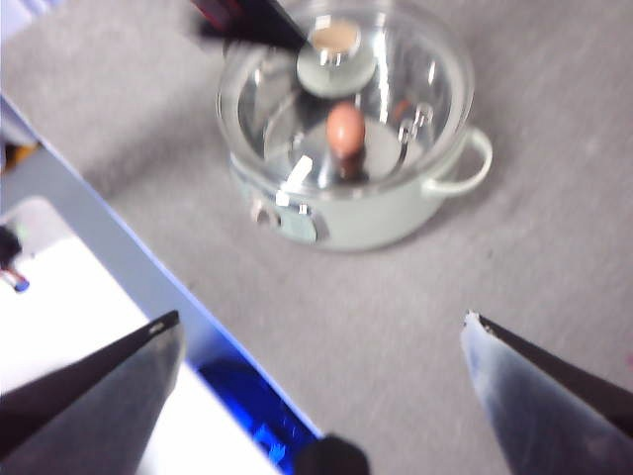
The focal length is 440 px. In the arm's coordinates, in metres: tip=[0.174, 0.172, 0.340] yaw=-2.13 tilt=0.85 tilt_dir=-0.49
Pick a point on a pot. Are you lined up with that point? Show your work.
Pot: pixel (366, 223)
Spot straight below the gripper: (343, 421)
Gap right in the picture ≈ 0.024 m
Gap up in the picture ≈ 0.162 m
Picture right, in the arm's axes = (cos(yaw), sin(yaw)) = (cos(-2.13), sin(-2.13)) = (-0.531, -0.848)
Picture up, in the arm's axes = (-sin(yaw), cos(yaw)) = (0.848, -0.531)
Move = gap right × picture right + gap up × picture up = 0.024 × (-0.531, -0.848) + 0.162 × (0.848, -0.531) = (0.125, -0.106) m
Target = tip + move = (0.174, 0.172) + (0.125, -0.106) = (0.299, 0.066) m
Distance to move = √(0.125² + (-0.106)²) = 0.164 m
Lined up (within 0.02 m)? 0.164 ≥ 0.02, so no
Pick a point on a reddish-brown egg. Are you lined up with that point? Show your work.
Reddish-brown egg: pixel (345, 130)
Spot straight below the gripper: (343, 421)
Gap right in the picture ≈ 0.005 m
Gap up in the picture ≈ 0.269 m
Picture right, in the arm's axes = (cos(yaw), sin(yaw)) = (cos(-2.13), sin(-2.13)) = (-0.531, -0.848)
Picture up, in the arm's axes = (-sin(yaw), cos(yaw)) = (0.848, -0.531)
Move = gap right × picture right + gap up × picture up = 0.005 × (-0.531, -0.848) + 0.269 × (0.848, -0.531) = (0.225, -0.147) m
Target = tip + move = (0.174, 0.172) + (0.225, -0.147) = (0.399, 0.025) m
Distance to move = √(0.225² + (-0.147)²) = 0.269 m
Lined up (within 0.02 m)? 0.269 ≥ 0.02, so no
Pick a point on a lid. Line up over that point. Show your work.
Lid: pixel (415, 59)
Spot straight below the gripper: (343, 421)
Gap right in the picture ≈ 0.076 m
Gap up in the picture ≈ 0.323 m
Picture right, in the arm's axes = (cos(yaw), sin(yaw)) = (cos(-2.13), sin(-2.13)) = (-0.531, -0.848)
Picture up, in the arm's axes = (-sin(yaw), cos(yaw)) = (0.848, -0.531)
Move = gap right × picture right + gap up × picture up = 0.076 × (-0.531, -0.848) + 0.323 × (0.848, -0.531) = (0.234, -0.236) m
Target = tip + move = (0.174, 0.172) + (0.234, -0.236) = (0.408, -0.064) m
Distance to move = √(0.234² + (-0.236)²) = 0.332 m
Already lined up (within 0.02 m)? 0.332 ≥ 0.02, so no
